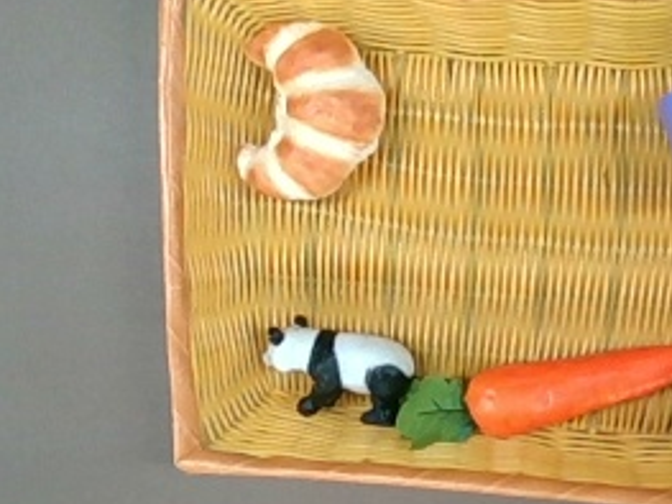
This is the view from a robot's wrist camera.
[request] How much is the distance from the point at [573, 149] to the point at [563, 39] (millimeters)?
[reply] The straight-line distance between the point at [573, 149] and the point at [563, 39] is 63 mm.
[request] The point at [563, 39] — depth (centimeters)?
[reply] The distance between the lens and the point at [563, 39] is 56.1 cm.
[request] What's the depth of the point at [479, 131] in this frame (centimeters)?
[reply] The point at [479, 131] has a depth from the camera of 59.5 cm.
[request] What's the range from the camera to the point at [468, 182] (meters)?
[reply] Along the camera's viewing axis, the point at [468, 182] is 0.597 m out.
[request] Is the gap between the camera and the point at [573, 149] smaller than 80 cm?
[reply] Yes
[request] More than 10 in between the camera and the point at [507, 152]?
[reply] Yes
